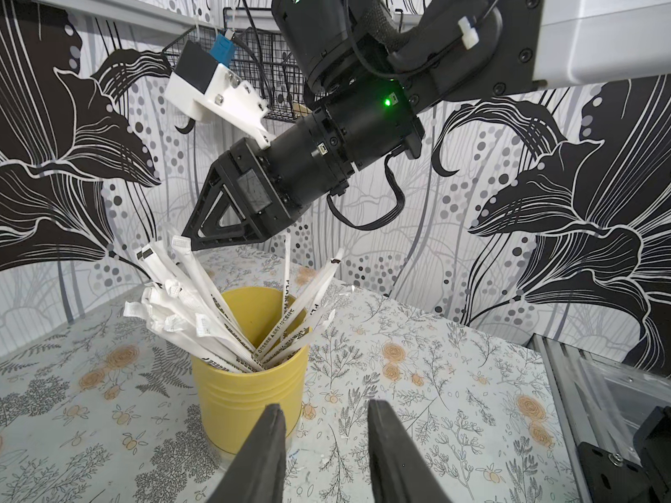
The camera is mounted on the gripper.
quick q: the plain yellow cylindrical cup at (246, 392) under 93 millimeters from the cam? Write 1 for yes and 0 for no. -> 0
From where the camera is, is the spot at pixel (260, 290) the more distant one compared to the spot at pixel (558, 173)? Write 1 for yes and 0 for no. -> 0
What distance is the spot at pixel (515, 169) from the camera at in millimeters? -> 488
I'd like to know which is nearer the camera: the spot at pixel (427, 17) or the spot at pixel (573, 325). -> spot at pixel (427, 17)
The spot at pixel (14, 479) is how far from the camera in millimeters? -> 262
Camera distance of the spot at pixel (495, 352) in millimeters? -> 517
